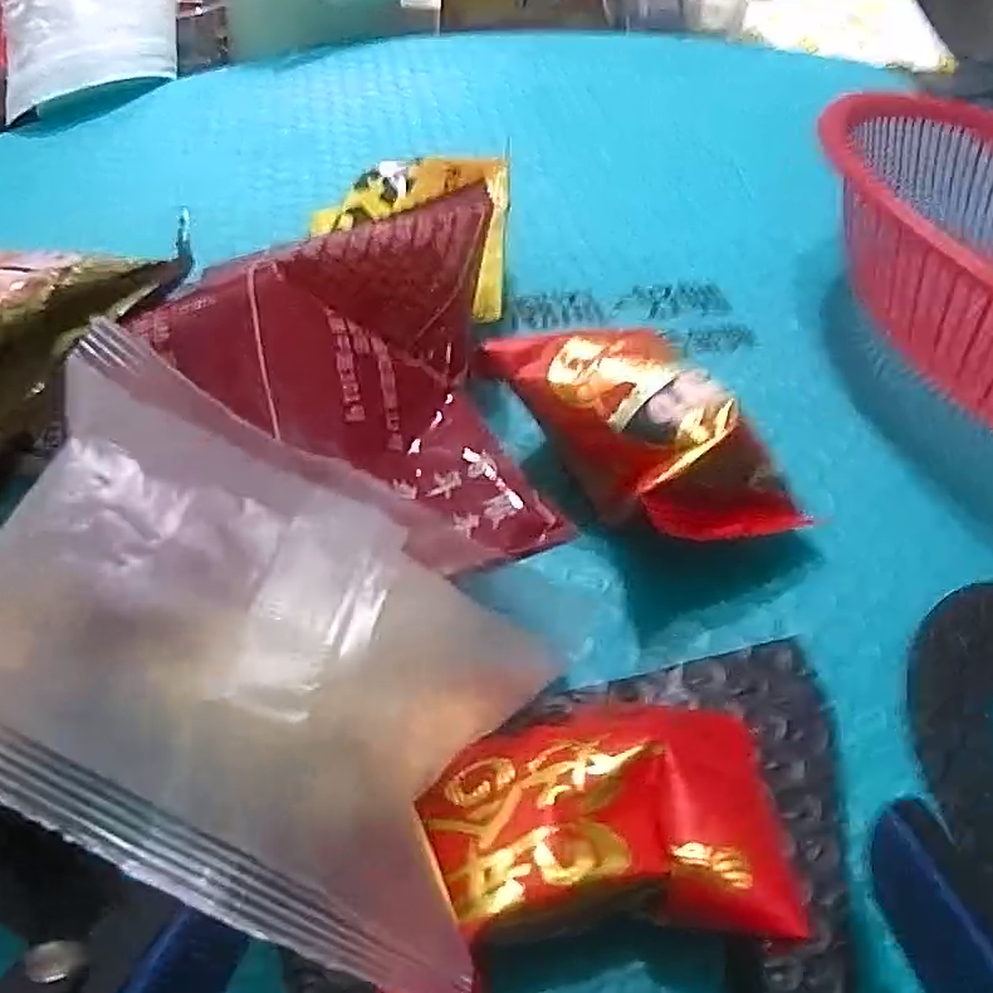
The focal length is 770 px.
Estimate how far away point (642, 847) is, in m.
0.101
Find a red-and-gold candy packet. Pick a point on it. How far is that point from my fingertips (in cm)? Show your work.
Where the fingertips would meet: pixel (567, 787), depth: about 13.1 cm
Red-and-gold candy packet: pixel (645, 429), depth: about 14.5 cm
Ahead = object depth - fingertip depth = 14.5 - 13.1 = 1.4 cm
Right of the fingertips: about 1.5 cm
Down from the fingertips: about -6.5 cm
Distance = sqrt(ahead^2 + right^2 + down^2) = sqrt(1.4^2 + 1.5^2 + (-6.5)^2) = 6.8 cm
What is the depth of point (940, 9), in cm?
143.2
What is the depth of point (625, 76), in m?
0.308
